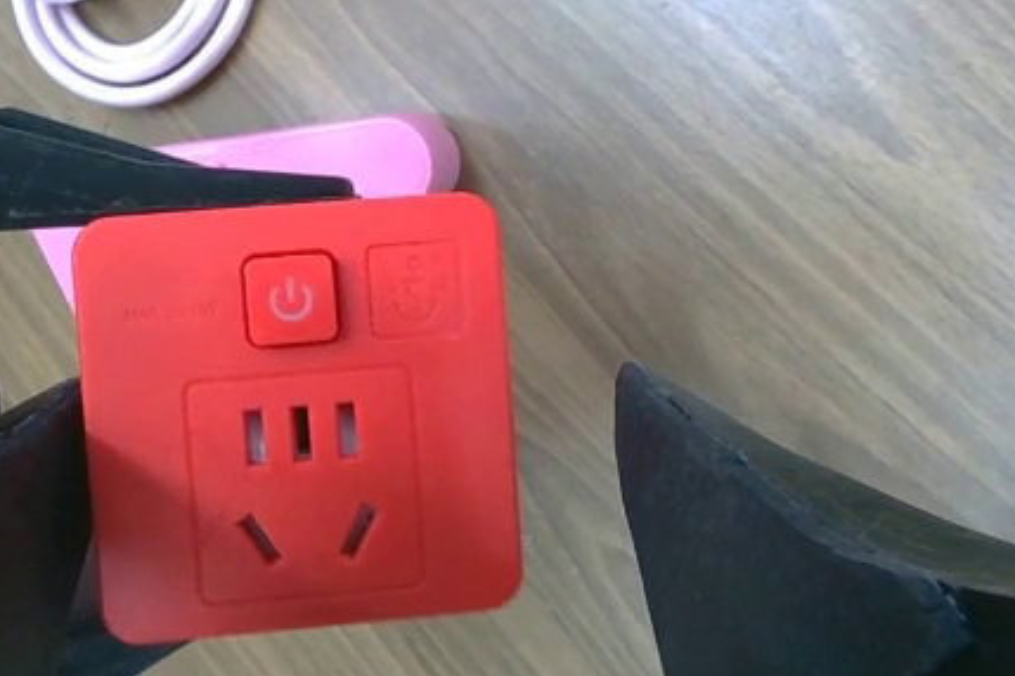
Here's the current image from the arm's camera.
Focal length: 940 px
Is the red square plug adapter at (301, 405)'s width bigger than 2 cm?
A. Yes
B. No
Answer: A. Yes
From the camera's point of view, which is nearer: the red square plug adapter at (301, 405) or the pink socket block at (396, 157)?
A. the red square plug adapter
B. the pink socket block
Answer: A. the red square plug adapter
